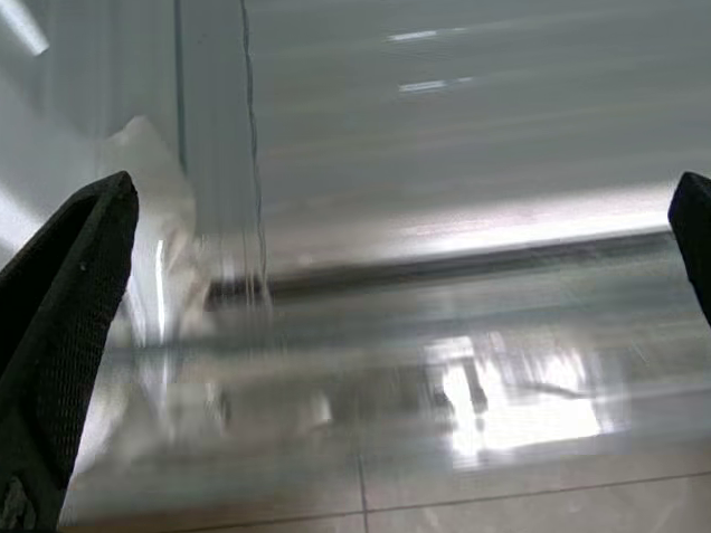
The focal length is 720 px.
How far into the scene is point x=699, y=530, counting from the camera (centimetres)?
Approximately 100.6 centimetres.
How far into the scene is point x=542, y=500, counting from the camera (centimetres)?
Approximately 102.5 centimetres.
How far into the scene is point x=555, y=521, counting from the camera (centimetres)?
Approximately 101.6 centimetres.
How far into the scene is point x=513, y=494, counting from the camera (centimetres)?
Approximately 102.8 centimetres.
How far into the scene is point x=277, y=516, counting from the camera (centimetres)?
Approximately 104.0 centimetres.
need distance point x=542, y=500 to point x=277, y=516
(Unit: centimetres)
Approximately 37.0 centimetres.
